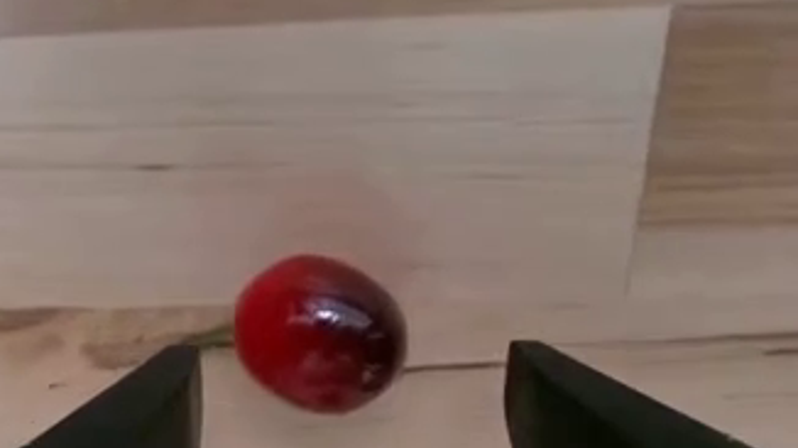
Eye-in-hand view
How wide is the red cherry where the fingers would close on it? 0.023 metres
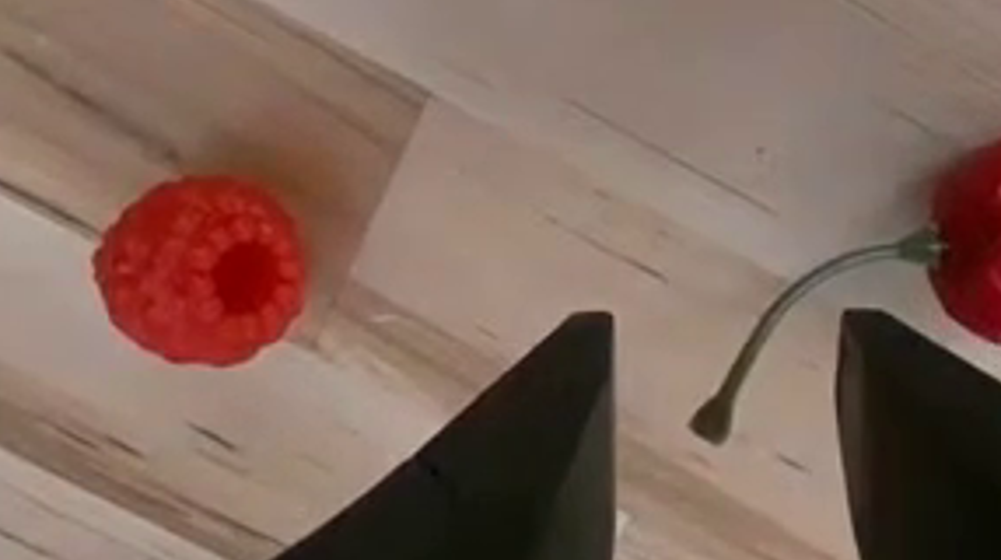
How wide is the raspberry where the fingers would close on it? 0.025 metres
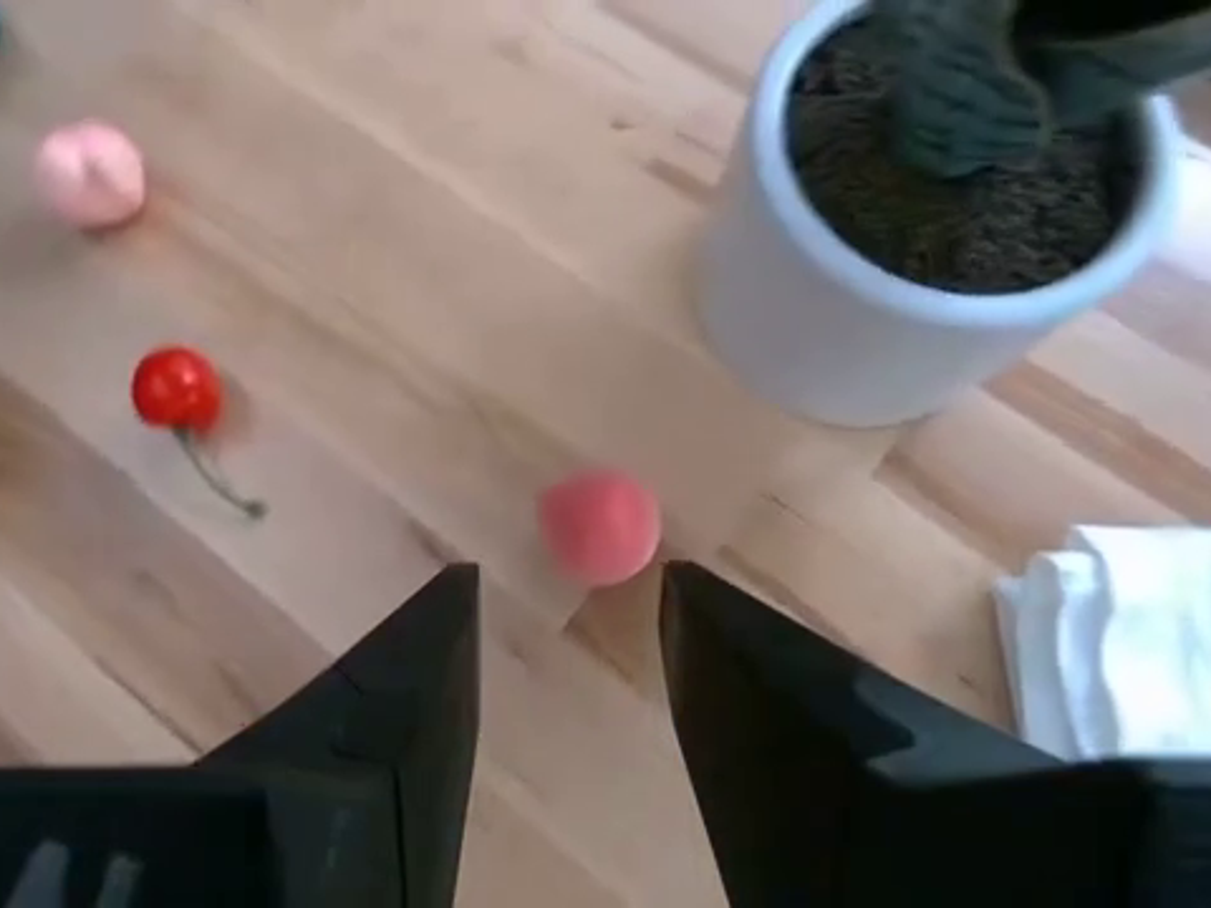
How wide is the pink ball where the fingers would close on it? 0.031 metres
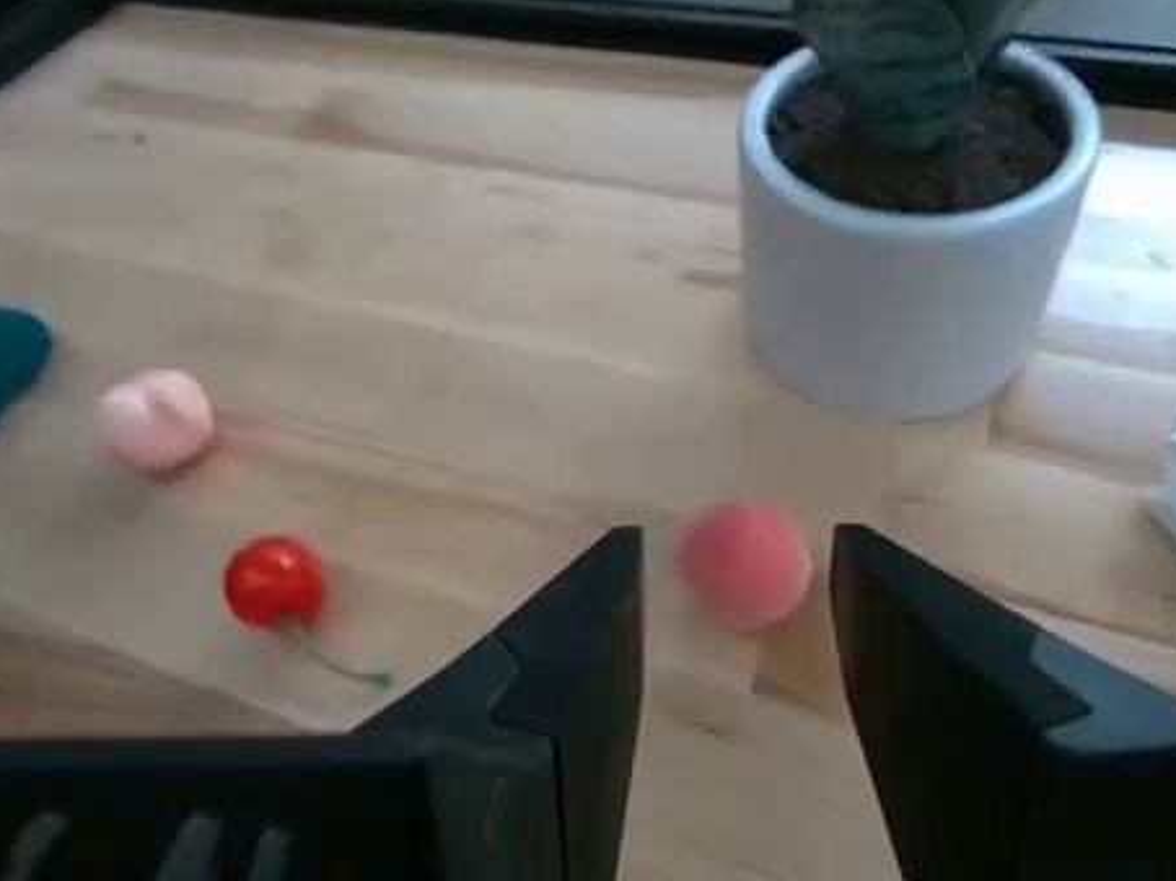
How wide is the round pink ball where the fingers would close on it? 0.030 metres
